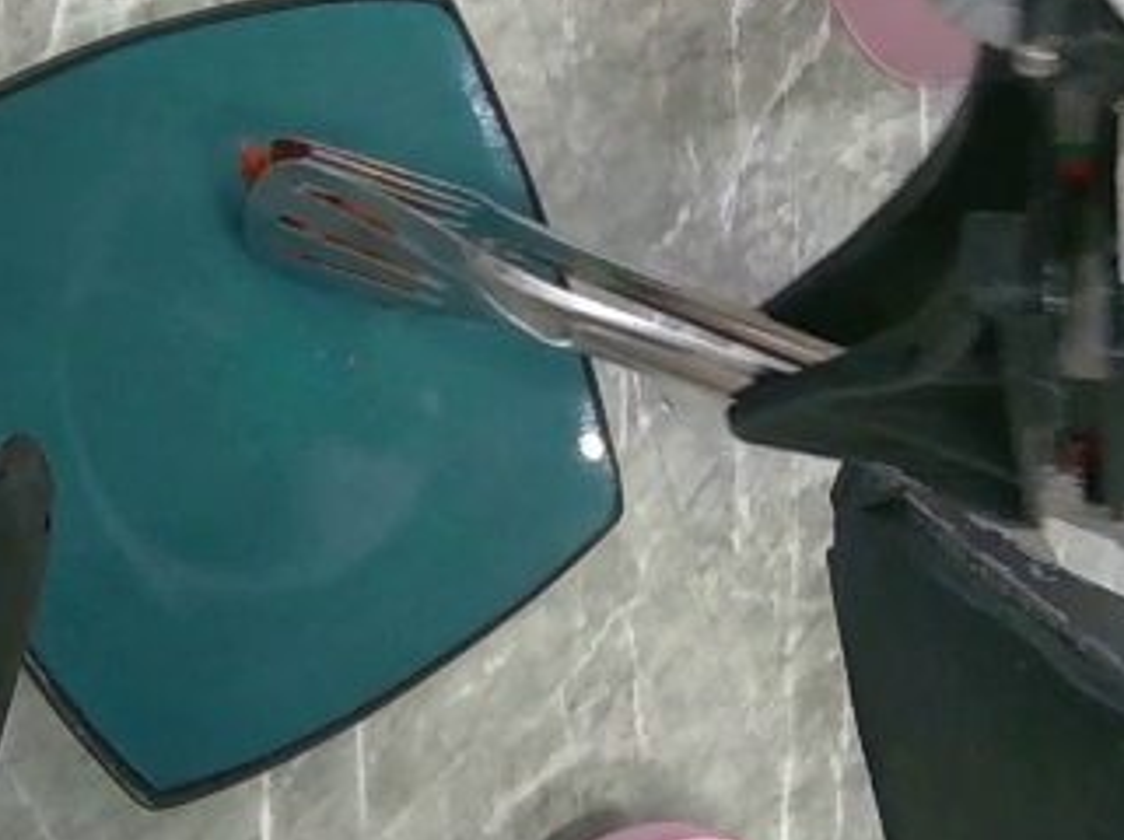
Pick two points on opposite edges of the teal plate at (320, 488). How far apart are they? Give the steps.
True size ≈ 18.5 cm
Edge pixels: (109, 40), (384, 699)
Size in pixels = √((384 - 109)² + (699 - 40)²) = 714 px
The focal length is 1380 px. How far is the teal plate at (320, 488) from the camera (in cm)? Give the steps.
Depth = focal length × true size / size in pixels = 1380 × 18.5 / 714 = 35.8 cm
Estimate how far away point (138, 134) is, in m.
0.34
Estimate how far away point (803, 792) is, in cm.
48.8
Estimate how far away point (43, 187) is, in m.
0.32
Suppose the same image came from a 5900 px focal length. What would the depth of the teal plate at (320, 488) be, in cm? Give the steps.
Depth = focal length × true size / size in pixels = 5900 × 18.5 / 714 = 152.9 cm
